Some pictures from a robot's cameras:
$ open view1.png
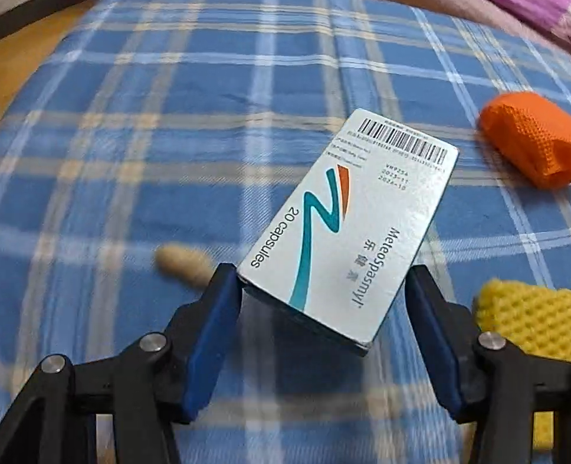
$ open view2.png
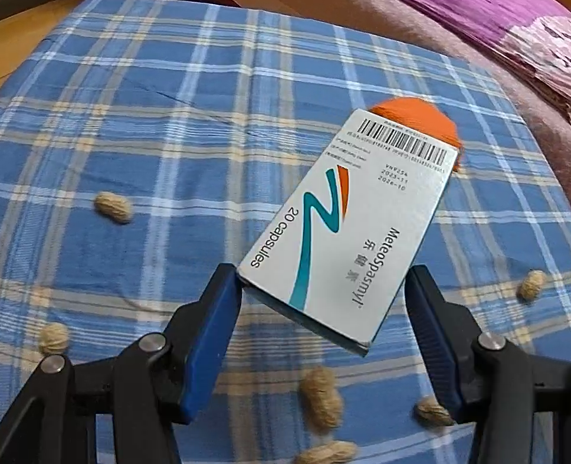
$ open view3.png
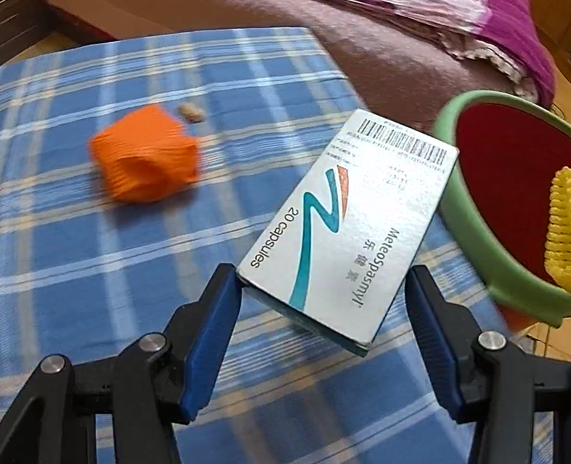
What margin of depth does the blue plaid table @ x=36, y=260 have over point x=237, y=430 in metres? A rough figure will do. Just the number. 0.03
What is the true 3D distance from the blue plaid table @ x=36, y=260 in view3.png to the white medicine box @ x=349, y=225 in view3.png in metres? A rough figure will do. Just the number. 0.21
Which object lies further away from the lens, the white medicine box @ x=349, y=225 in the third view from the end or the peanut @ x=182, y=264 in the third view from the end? peanut
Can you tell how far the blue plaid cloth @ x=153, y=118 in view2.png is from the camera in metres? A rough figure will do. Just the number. 0.25
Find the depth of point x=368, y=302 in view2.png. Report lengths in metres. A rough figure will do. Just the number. 0.11
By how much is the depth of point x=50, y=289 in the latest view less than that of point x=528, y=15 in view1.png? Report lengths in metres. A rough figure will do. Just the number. 0.36
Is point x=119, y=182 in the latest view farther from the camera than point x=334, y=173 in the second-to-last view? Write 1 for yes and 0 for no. 1
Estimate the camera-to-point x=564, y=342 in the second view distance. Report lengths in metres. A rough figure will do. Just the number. 0.21
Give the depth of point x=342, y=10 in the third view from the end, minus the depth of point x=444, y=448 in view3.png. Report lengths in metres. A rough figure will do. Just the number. 0.12
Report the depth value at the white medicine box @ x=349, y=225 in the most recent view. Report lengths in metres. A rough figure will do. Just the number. 0.12
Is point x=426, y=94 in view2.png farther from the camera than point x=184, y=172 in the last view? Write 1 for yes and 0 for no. 1
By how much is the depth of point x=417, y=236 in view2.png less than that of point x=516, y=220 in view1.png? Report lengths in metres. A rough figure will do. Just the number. 0.07
